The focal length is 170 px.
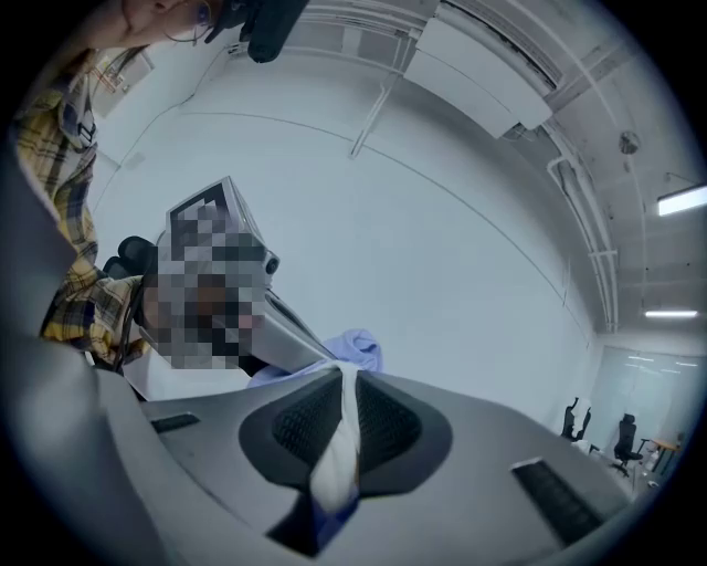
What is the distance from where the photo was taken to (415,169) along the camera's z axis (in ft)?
2.652

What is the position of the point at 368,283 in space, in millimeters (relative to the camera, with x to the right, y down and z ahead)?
(73, 8, 755)

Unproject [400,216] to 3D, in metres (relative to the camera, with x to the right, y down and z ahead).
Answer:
(0.241, -0.329, 0.786)

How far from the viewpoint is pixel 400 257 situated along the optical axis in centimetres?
78.2

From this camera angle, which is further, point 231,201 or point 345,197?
point 345,197

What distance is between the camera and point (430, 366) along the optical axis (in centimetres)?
80.3

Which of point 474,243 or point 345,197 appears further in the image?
point 474,243

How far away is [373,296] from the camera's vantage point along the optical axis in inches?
29.84

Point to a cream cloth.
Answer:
(334, 443)

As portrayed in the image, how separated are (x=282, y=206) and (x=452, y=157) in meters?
1.109

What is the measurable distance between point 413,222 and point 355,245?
0.335 metres

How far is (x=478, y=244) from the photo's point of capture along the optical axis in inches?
34.15

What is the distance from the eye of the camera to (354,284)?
2.442ft

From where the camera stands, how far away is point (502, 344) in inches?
35.38

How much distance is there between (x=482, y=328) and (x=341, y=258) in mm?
950

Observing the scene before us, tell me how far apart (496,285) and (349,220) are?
101.2 centimetres

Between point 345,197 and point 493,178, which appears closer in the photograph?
point 345,197

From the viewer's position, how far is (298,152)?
70.7cm
